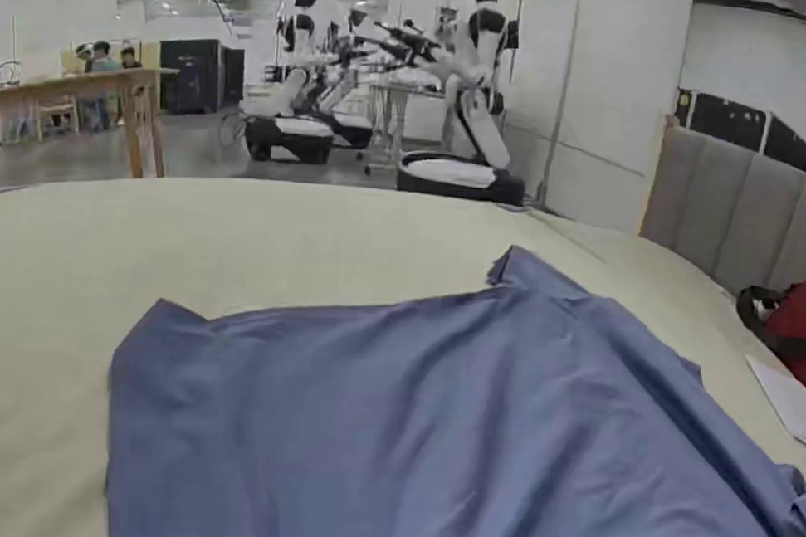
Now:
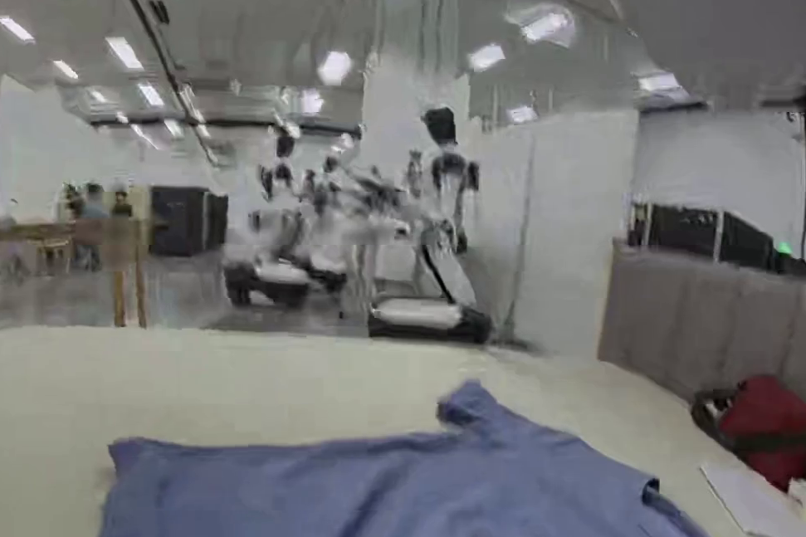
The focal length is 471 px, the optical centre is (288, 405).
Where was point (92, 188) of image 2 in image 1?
[98, 47]
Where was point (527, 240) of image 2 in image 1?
[565, 110]
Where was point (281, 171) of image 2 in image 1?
[303, 21]
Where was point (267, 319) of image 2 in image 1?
[290, 173]
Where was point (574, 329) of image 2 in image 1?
[616, 204]
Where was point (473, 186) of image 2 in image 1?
[512, 46]
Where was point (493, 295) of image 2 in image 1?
[529, 161]
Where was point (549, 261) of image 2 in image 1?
[587, 132]
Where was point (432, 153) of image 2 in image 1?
[469, 8]
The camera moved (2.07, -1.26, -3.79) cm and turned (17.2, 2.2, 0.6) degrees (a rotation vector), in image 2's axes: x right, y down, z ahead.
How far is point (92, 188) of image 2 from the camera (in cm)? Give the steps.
In image 1: (98, 47)
Lens distortion: too large to triangulate
Estimated depth ≈ 602.9 cm
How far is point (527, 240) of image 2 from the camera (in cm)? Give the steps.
In image 1: (565, 110)
Lens distortion: too large to triangulate
Estimated depth ≈ 312.7 cm
